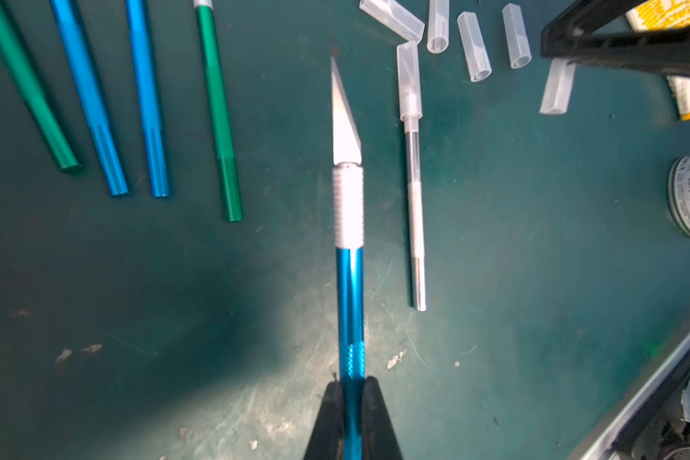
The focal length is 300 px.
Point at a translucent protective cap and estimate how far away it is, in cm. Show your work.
Location: (514, 23)
Edge pixels: (511, 3), (521, 66)
Size in the image = √((521 - 511)² + (66 - 3)²) = 64 px
Actual size ≈ 4.2 cm
Distance from the camera = focal length × actual size / size in the image = 300 × 4.2 / 64 = 19.7 cm
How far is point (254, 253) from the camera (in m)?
0.140
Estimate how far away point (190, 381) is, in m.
0.128
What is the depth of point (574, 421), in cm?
20.6
